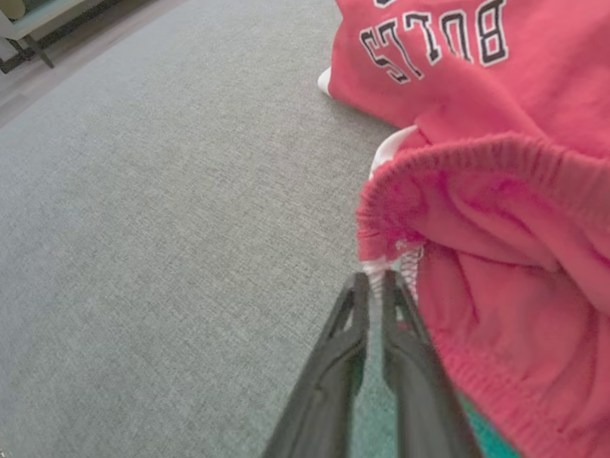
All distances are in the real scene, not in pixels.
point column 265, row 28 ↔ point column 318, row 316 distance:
25.8cm
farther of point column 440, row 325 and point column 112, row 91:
Point column 112, row 91
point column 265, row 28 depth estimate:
30.6cm
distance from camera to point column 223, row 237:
17.5cm
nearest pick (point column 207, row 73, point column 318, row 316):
Point column 318, row 316
